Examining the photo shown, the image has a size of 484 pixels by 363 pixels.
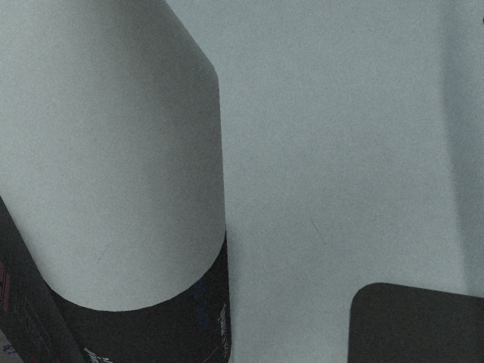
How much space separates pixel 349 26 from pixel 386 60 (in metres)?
0.090

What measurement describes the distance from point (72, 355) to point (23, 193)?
0.192 meters

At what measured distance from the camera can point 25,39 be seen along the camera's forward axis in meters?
0.141

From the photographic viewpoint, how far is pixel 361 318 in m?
0.365

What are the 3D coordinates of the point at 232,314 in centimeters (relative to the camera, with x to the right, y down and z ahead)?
(-0.7, 9.9, 37.9)

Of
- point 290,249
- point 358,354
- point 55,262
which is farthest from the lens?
point 290,249

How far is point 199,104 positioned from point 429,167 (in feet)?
1.220

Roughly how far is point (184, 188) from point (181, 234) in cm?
2.3

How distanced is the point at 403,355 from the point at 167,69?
0.276 m

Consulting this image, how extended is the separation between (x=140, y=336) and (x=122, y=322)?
0.014m

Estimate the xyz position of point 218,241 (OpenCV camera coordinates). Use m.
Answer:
(-0.010, 0.026, 0.221)

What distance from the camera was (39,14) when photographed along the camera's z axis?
138 mm

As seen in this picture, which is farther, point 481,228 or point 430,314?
point 481,228

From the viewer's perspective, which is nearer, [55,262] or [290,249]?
[55,262]

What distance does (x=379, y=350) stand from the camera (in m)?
0.348

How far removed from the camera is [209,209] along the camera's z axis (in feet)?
0.653

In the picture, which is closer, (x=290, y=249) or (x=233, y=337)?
(x=233, y=337)

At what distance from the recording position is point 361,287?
0.394 metres

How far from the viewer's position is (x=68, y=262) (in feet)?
0.610

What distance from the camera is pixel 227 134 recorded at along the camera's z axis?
0.522 metres

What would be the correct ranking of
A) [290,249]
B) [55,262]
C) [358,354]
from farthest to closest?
[290,249]
[358,354]
[55,262]

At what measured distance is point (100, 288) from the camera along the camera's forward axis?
196mm

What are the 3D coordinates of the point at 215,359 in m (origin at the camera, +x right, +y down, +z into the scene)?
(-0.015, 0.098, 0.281)
